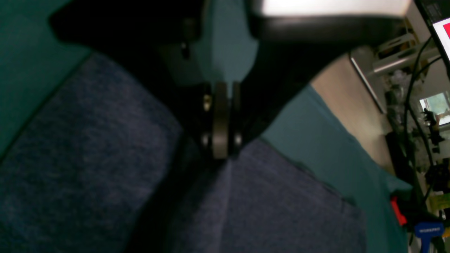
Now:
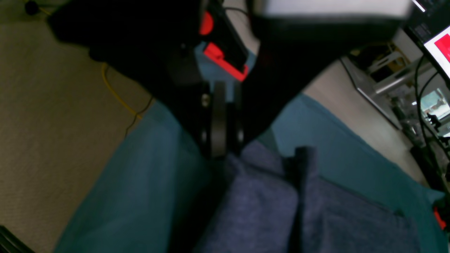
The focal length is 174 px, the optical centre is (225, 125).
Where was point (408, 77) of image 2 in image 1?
[412, 58]
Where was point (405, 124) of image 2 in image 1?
[392, 109]
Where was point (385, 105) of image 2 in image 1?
[380, 88]
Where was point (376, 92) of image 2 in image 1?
[374, 70]
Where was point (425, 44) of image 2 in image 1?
[434, 24]
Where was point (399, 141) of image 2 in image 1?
[378, 124]
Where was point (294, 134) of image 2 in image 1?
[221, 63]
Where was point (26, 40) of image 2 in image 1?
out of view
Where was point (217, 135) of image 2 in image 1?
moved
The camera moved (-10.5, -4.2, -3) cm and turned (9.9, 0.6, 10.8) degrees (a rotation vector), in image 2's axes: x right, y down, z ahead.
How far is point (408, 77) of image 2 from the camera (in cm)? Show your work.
In image 1: (412, 58)
Lens distortion: too large to triangulate
Depth ~ 65.8 cm
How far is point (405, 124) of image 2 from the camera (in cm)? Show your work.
In image 1: (392, 109)
Lens distortion: too large to triangulate
Depth ~ 69.2 cm
